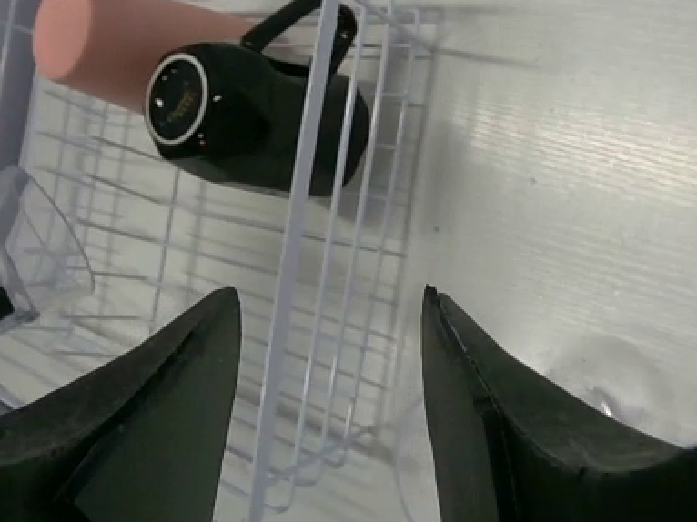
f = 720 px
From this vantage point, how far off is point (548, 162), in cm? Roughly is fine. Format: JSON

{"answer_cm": 38}

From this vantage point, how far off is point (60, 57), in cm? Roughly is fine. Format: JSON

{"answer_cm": 39}

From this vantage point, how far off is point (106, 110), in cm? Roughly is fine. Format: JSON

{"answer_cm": 63}

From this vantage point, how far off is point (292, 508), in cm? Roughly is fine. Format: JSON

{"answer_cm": 48}

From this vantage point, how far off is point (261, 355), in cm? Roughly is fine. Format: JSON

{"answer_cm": 50}

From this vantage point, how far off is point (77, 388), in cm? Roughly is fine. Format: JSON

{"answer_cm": 9}

